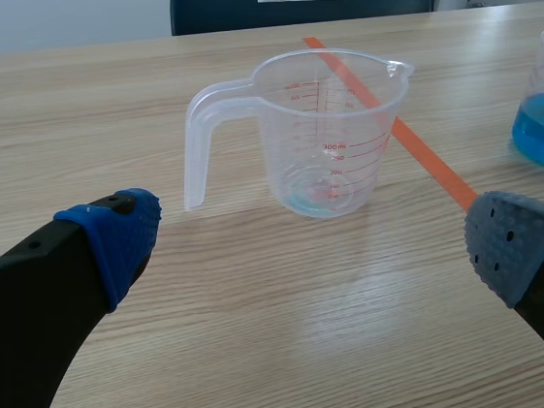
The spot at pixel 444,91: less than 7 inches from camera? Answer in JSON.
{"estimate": false}
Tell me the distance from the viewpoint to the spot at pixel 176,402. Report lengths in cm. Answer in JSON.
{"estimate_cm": 17.4}
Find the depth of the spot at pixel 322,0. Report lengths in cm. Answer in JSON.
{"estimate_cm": 62.2}
